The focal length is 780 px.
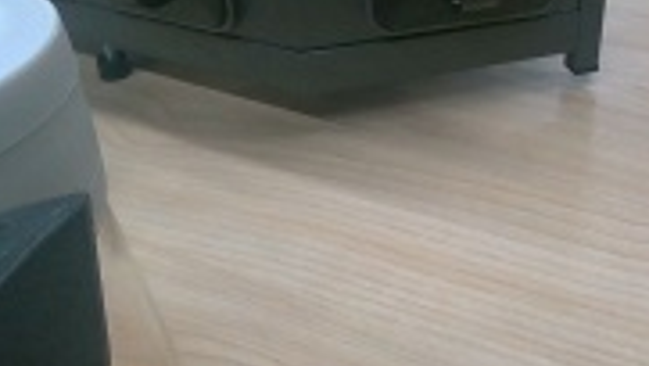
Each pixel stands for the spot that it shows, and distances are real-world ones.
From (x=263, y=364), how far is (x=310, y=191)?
98mm

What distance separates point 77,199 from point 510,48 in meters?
0.319

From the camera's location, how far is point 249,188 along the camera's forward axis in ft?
1.173

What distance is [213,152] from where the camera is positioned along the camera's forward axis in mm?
384

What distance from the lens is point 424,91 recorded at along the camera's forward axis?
407mm

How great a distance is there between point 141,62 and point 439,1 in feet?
0.636

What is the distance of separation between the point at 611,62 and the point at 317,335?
239mm

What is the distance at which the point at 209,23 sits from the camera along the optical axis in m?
0.382

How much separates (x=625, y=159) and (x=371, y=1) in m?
0.136

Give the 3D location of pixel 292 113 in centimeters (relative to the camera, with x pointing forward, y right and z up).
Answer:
(40.4, -1.5, 3.6)

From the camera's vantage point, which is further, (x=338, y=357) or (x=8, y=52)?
(x=338, y=357)

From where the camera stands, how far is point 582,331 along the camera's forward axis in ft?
0.873

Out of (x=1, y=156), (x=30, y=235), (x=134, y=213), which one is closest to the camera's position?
(x=30, y=235)

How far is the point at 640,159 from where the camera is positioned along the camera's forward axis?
1.117 feet

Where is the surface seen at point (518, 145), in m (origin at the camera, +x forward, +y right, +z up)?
(0.361, 0.092, 0.018)

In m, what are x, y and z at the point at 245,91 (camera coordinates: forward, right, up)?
(0.427, -0.041, 0.050)

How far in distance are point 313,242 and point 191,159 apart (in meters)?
0.090

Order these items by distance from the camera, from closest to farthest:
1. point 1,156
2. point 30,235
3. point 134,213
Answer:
1. point 30,235
2. point 1,156
3. point 134,213

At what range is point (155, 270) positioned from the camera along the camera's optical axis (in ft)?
1.051

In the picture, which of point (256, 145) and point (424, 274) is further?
point (256, 145)

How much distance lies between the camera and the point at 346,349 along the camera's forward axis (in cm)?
27.4

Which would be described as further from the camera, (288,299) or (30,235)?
(288,299)

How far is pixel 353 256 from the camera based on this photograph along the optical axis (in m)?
0.312
